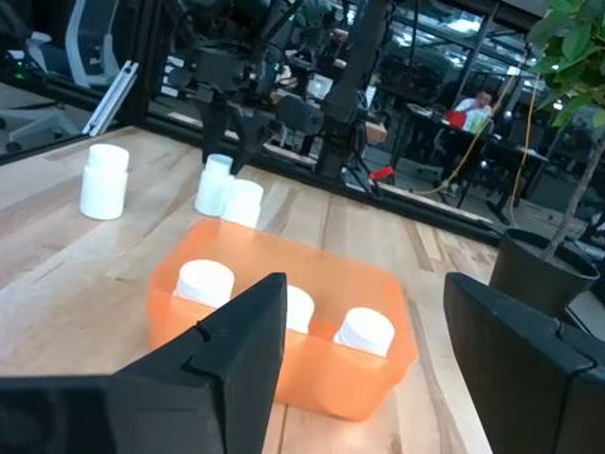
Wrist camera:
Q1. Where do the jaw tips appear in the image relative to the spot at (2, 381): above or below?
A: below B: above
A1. B

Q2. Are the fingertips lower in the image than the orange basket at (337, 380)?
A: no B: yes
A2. A

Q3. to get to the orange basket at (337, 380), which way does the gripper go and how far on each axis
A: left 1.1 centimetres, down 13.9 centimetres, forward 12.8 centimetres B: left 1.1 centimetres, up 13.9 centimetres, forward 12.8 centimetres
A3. A

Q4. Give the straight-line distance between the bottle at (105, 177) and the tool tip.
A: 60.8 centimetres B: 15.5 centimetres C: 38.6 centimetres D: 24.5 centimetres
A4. C

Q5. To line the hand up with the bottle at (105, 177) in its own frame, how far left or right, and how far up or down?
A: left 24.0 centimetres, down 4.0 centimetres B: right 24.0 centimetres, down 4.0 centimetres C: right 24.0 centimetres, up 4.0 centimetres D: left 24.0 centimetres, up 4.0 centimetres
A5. A

